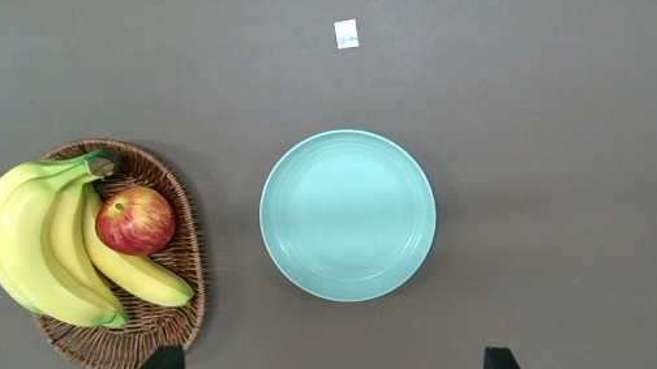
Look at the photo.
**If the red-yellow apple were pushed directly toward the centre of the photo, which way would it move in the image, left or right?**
right

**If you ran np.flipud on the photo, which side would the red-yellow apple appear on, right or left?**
left

